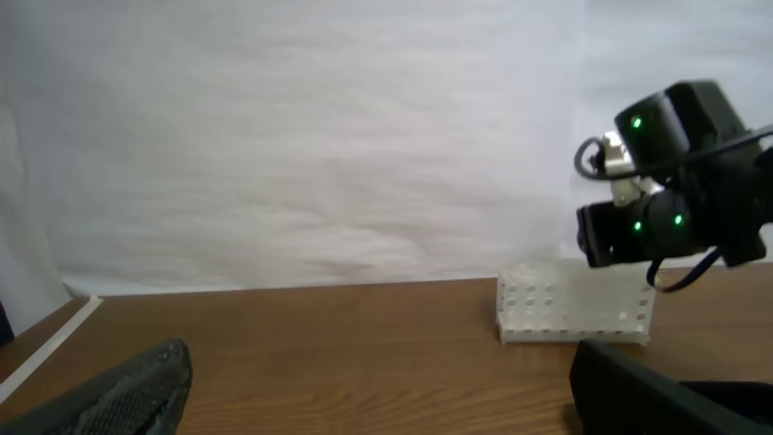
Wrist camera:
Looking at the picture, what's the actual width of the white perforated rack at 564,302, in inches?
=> 4.0 in or so.
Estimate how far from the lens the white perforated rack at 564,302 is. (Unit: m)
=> Somewhere near 0.488 m.
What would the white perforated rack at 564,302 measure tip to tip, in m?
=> Around 0.186 m, longest side.
